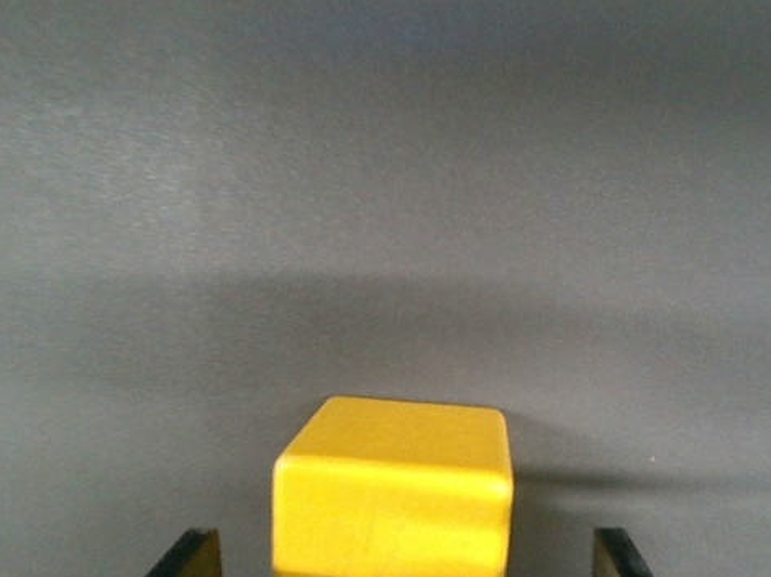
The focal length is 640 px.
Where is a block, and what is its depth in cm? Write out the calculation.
Location: (392, 489)
Edge pixels: (274, 530), (508, 550)
Size in the image = sqrt((508 - 274)^2 + (550 - 530)^2) = 235 px
Physical size: about 4.7 cm
Distance = focal length * physical size / size in the image = 640 * 4.7 / 235 = 12.8 cm
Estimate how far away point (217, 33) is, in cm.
16.1
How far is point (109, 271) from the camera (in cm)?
17.1
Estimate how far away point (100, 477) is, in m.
0.18
